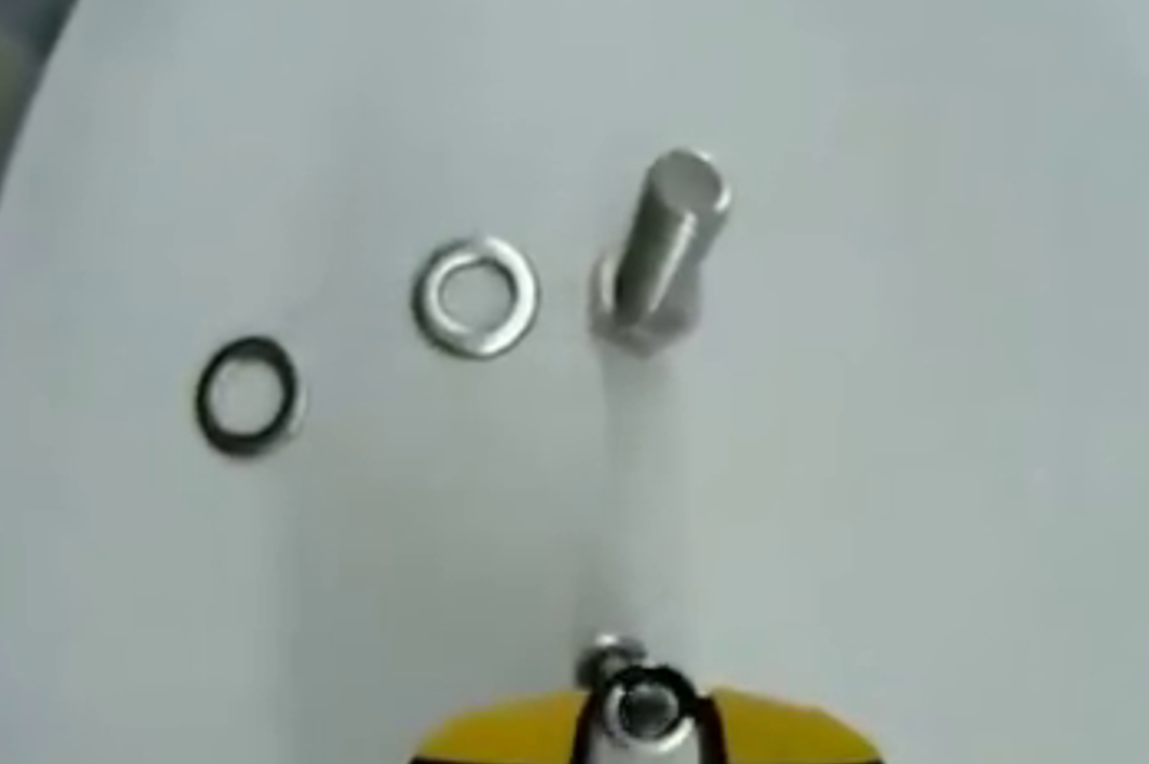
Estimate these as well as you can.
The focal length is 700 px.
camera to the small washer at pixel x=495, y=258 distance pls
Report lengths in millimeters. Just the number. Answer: 199
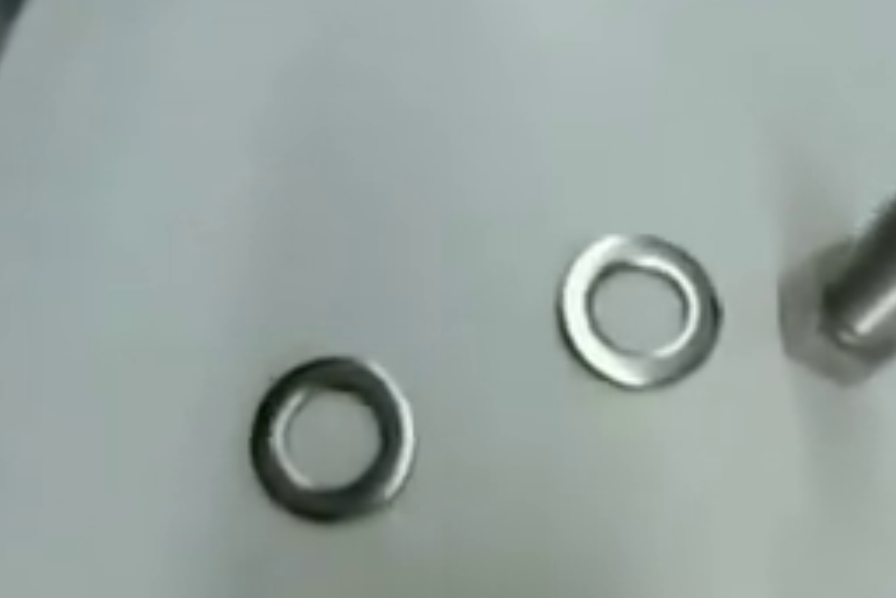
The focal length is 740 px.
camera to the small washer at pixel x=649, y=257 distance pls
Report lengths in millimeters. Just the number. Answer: 165
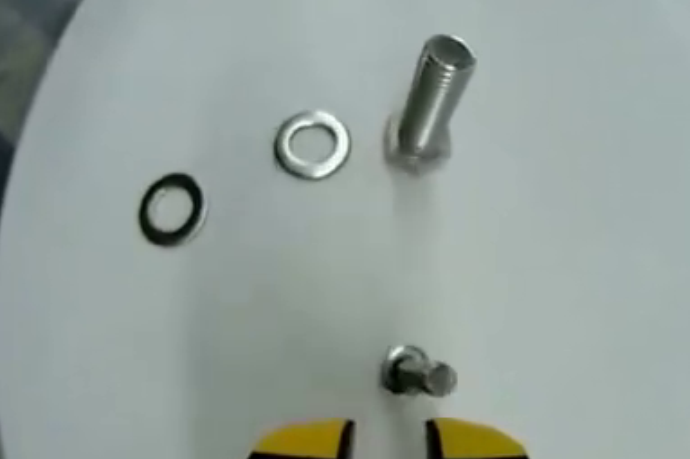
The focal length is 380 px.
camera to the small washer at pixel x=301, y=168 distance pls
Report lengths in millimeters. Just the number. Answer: 167
